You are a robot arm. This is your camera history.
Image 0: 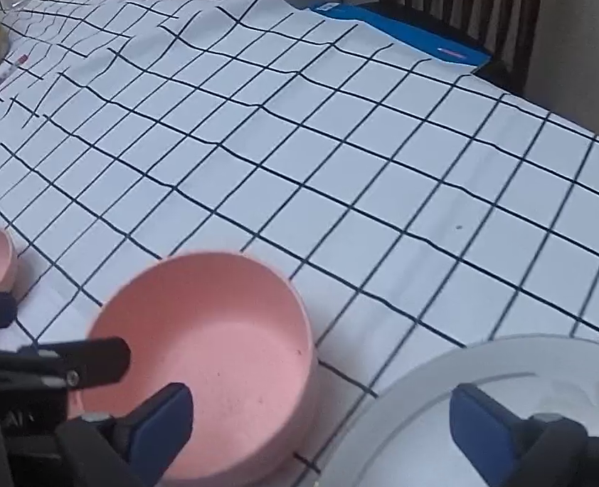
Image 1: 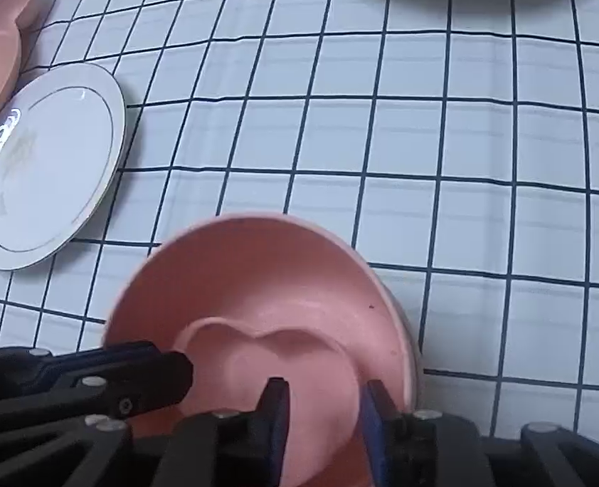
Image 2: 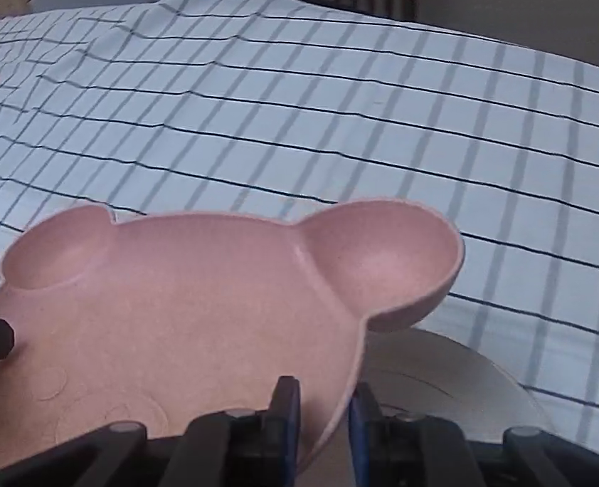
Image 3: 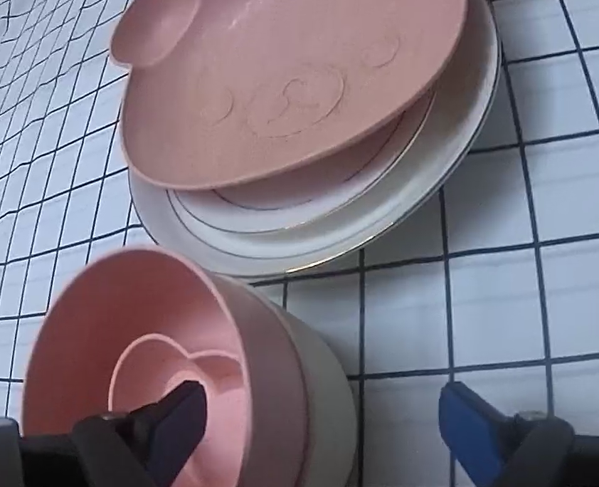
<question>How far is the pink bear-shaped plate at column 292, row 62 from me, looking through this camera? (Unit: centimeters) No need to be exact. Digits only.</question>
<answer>27</answer>
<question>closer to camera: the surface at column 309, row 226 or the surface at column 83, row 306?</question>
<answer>surface at column 83, row 306</answer>
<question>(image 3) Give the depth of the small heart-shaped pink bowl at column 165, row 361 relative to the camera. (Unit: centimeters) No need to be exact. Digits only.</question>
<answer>18</answer>
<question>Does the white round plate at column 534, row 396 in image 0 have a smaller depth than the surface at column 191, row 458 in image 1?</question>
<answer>no</answer>
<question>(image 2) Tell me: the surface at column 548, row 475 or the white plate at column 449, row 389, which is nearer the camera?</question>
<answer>surface at column 548, row 475</answer>
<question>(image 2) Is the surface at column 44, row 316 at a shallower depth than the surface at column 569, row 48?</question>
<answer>yes</answer>
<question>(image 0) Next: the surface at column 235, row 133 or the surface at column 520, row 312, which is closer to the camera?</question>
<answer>surface at column 520, row 312</answer>
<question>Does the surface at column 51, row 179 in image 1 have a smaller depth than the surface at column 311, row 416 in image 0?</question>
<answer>no</answer>
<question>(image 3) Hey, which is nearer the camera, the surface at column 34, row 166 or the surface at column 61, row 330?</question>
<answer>surface at column 61, row 330</answer>
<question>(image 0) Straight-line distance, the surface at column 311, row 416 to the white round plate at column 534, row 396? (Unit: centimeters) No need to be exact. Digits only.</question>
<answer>11</answer>
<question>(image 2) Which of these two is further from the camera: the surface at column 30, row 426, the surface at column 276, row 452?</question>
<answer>surface at column 30, row 426</answer>
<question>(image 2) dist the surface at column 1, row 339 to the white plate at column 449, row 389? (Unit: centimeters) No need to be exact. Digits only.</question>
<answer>22</answer>
